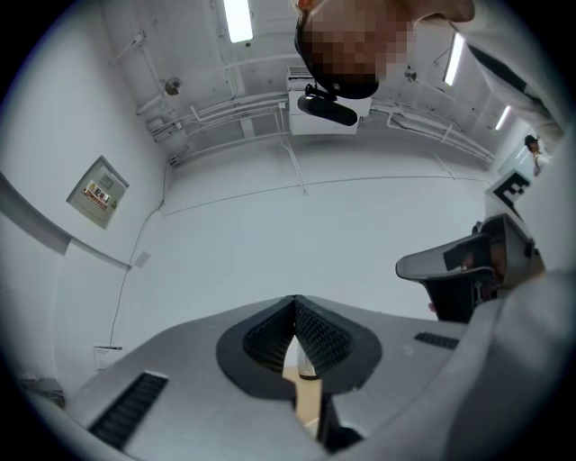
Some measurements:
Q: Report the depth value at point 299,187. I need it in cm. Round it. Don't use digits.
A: One hundred thirty centimetres.
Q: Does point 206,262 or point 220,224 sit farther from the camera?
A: Point 220,224.
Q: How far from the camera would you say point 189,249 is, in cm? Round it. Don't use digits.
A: One hundred five centimetres.
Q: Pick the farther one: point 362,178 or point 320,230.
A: Point 362,178.
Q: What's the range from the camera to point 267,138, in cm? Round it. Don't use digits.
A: One hundred seventy centimetres.
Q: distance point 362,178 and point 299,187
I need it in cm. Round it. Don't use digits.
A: Seventy centimetres.
